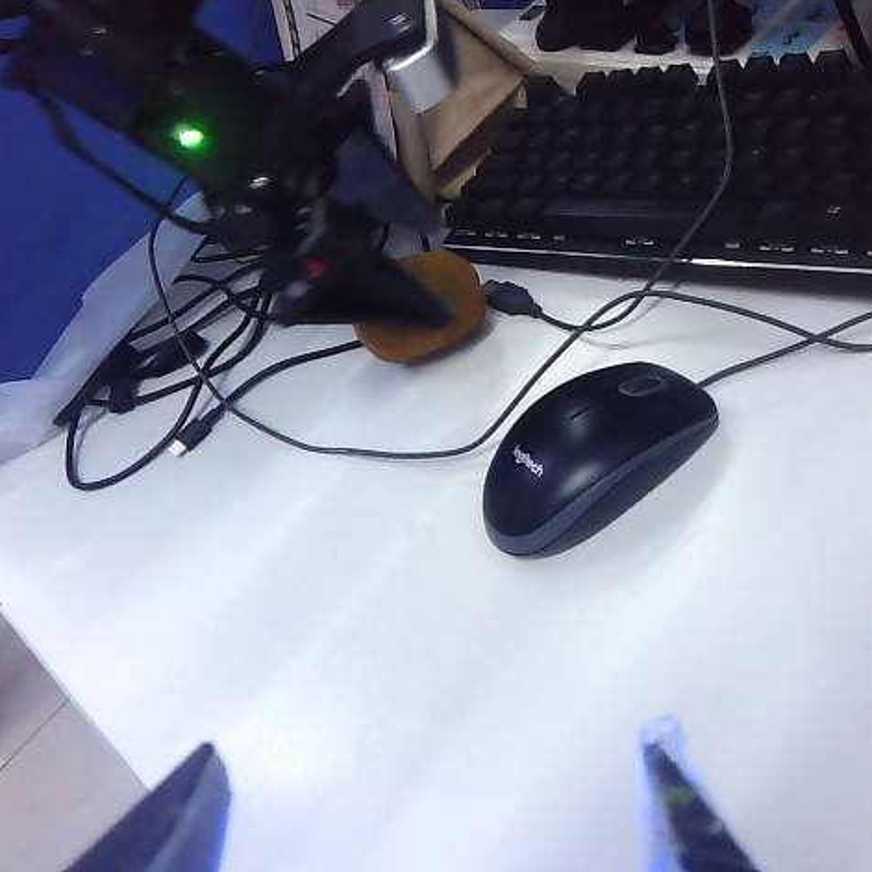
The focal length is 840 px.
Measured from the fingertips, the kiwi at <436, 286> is 36.0 cm away.
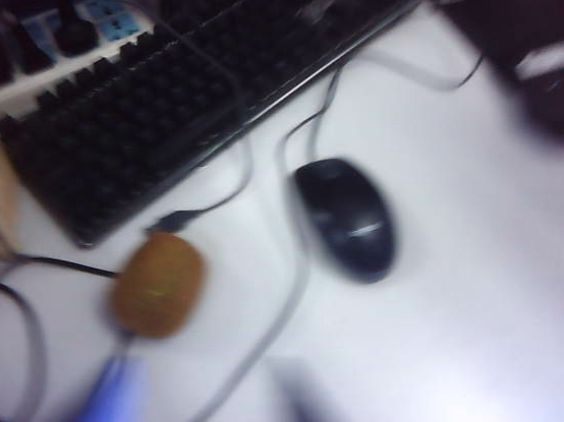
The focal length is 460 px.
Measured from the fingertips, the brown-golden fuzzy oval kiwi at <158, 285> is 21.3 cm away.
